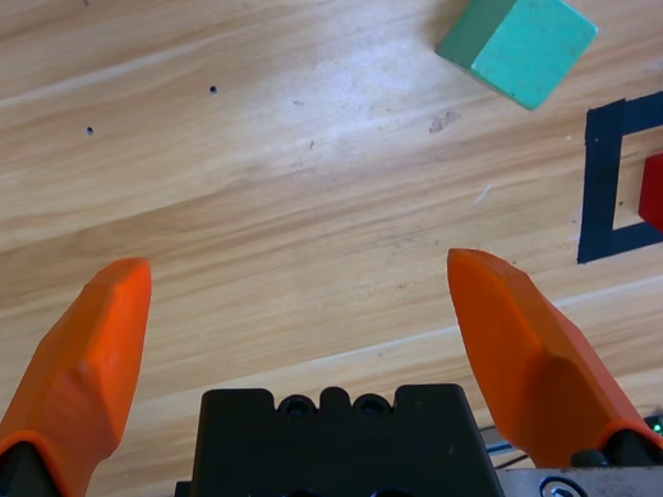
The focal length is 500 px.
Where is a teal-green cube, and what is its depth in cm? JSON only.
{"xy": [516, 38], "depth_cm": 20.7}
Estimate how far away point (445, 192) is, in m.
0.29
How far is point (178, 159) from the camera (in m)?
0.27
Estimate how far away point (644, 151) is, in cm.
28.2
